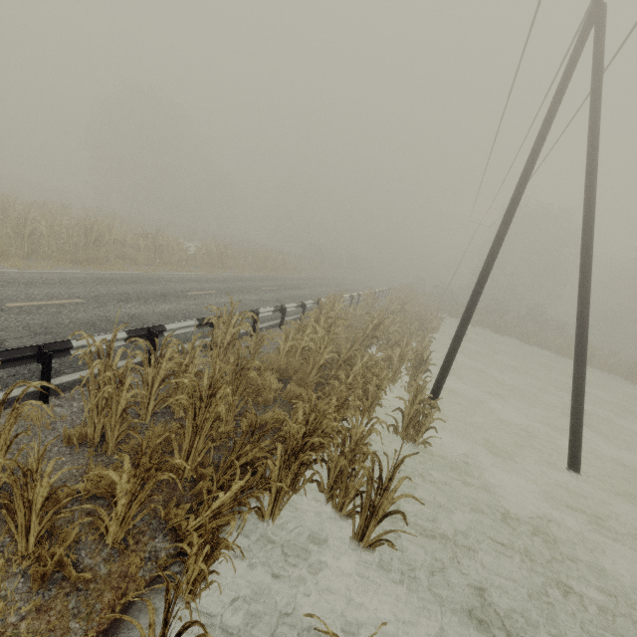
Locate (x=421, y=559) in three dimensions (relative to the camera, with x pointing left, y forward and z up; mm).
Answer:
(-1596, 4934, -3739)

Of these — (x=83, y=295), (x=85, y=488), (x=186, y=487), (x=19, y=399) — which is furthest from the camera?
(x=83, y=295)

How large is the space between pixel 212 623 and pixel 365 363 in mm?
6093

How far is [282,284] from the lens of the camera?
72.4 ft

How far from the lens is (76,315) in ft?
26.8

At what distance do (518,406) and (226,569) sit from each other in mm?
13916

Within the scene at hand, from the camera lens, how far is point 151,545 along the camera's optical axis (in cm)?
362

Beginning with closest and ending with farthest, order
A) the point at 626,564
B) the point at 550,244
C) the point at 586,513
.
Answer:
the point at 626,564 → the point at 586,513 → the point at 550,244

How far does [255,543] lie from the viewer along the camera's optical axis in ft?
14.5

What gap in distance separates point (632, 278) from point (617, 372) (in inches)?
901

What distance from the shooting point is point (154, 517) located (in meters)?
3.90

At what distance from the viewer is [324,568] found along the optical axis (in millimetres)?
4363

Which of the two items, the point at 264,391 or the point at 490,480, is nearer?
the point at 264,391

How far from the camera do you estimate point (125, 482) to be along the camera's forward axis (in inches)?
123

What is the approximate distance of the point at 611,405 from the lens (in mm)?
18359

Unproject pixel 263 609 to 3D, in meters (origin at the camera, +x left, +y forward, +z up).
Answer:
(0.64, 3.70, -3.38)

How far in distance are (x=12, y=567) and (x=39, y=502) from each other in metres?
0.65

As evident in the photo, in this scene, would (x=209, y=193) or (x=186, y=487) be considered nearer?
(x=186, y=487)

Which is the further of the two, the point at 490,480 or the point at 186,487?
the point at 490,480

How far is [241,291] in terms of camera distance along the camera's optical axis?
1625cm

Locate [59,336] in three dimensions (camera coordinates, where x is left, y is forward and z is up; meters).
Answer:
(5.63, 6.92, -0.40)

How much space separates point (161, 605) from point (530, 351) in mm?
31966

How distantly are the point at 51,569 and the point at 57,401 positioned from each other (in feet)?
10.2
